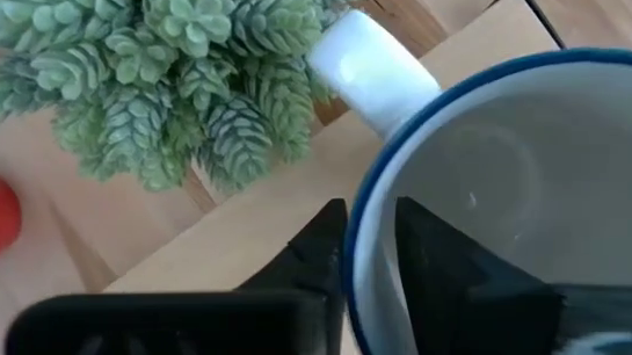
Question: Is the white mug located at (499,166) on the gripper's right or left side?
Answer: right

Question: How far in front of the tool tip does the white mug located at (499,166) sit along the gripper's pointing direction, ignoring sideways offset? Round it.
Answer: 4 centimeters

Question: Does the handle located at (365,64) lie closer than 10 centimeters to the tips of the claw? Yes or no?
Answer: yes

